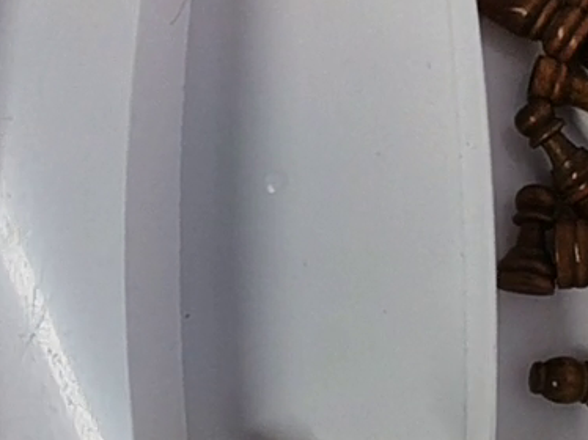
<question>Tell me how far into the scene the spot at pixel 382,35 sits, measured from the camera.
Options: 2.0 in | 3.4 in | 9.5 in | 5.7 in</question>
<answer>5.7 in</answer>
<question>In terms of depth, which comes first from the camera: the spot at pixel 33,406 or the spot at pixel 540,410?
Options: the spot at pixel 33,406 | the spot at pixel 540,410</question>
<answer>the spot at pixel 540,410</answer>
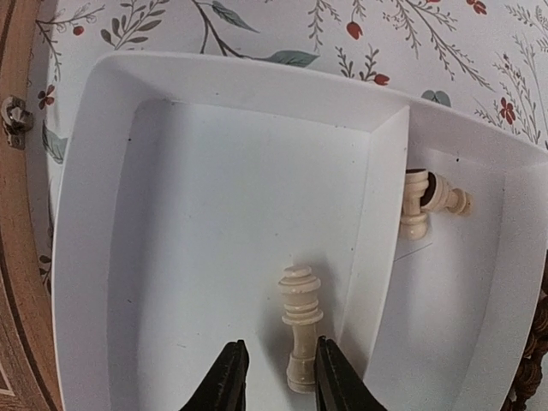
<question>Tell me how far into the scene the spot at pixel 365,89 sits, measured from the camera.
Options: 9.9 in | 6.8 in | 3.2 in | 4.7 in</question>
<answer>3.2 in</answer>
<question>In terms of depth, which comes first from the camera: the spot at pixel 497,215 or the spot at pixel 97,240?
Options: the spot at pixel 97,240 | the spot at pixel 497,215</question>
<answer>the spot at pixel 97,240</answer>
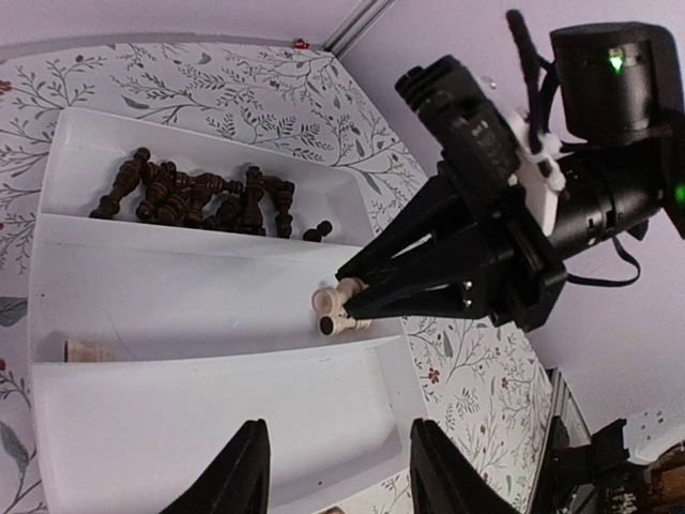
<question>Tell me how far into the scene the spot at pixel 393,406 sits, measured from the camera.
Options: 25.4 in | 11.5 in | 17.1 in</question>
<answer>11.5 in</answer>
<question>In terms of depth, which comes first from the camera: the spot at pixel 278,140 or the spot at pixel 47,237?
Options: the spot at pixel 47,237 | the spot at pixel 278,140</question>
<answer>the spot at pixel 47,237</answer>
